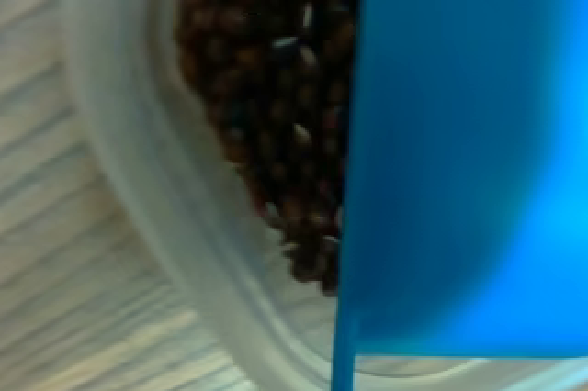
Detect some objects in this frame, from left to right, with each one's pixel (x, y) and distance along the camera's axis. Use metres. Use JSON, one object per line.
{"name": "dark red bean", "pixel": [217, 50], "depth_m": 0.121}
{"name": "dark red bean", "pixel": [234, 21], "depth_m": 0.120}

